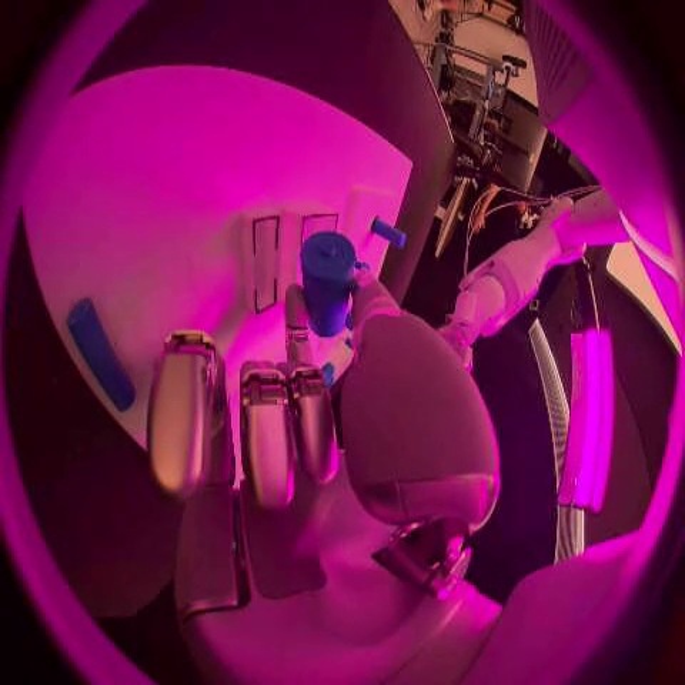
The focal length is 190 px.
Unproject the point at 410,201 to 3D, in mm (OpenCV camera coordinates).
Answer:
(138, -211, 310)

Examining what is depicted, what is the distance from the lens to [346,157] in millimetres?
137

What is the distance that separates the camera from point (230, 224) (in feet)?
0.308

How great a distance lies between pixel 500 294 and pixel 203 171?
0.438 metres

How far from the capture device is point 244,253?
4.29 inches

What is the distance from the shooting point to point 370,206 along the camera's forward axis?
20.4 centimetres

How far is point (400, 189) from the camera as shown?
0.248 m

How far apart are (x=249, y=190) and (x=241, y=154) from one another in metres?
0.018

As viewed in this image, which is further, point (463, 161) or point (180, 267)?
point (463, 161)

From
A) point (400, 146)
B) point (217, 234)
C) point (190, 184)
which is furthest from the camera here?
point (400, 146)

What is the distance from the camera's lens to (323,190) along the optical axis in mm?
138

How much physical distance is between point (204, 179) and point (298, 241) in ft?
0.233

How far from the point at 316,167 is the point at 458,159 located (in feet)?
2.125

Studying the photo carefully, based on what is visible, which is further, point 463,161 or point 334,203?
point 463,161

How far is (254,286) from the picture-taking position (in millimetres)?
119

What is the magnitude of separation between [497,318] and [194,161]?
44.9 centimetres

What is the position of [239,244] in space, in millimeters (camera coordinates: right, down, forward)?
(-61, -49, 105)

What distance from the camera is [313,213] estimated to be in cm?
12.3

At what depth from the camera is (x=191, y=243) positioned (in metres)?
0.080

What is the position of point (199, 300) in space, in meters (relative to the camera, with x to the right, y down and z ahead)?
(-0.085, -0.020, 0.098)

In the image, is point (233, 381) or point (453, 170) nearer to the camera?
point (233, 381)

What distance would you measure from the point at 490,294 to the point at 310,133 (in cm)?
36.6

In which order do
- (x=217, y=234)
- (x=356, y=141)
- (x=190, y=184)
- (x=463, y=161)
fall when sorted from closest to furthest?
1. (x=190, y=184)
2. (x=217, y=234)
3. (x=356, y=141)
4. (x=463, y=161)
